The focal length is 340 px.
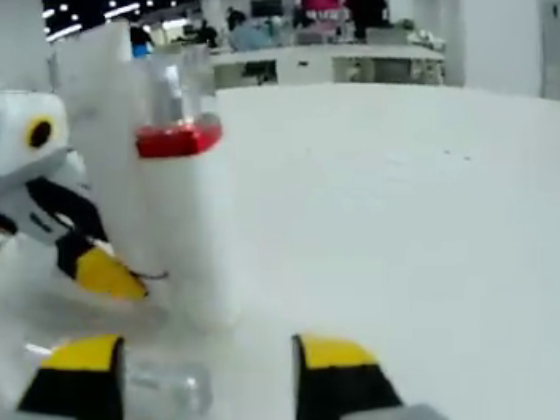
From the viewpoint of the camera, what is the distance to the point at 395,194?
0.36 m

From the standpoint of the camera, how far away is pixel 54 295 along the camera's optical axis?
23.7 cm

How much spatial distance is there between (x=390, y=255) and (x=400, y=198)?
104 mm

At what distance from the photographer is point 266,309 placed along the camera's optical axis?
22.8 cm

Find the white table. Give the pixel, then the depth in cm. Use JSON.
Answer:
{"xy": [462, 258], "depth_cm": 25.3}

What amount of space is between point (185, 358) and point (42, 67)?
451.4cm

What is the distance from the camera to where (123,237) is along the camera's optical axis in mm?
180

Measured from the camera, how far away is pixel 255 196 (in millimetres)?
384

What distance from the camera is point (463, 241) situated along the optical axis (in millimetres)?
273

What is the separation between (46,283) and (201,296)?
18.0cm

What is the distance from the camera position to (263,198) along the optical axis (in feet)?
1.25

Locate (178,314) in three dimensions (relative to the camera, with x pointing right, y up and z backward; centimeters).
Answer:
(-6.9, -7.5, -22.1)

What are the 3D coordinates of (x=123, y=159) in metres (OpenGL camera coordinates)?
(-0.078, 0.025, -0.152)

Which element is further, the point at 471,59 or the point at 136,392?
the point at 471,59

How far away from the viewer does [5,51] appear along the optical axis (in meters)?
2.68

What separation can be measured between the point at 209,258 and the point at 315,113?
575mm

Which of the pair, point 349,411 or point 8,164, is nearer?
point 349,411

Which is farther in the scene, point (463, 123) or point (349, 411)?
point (463, 123)
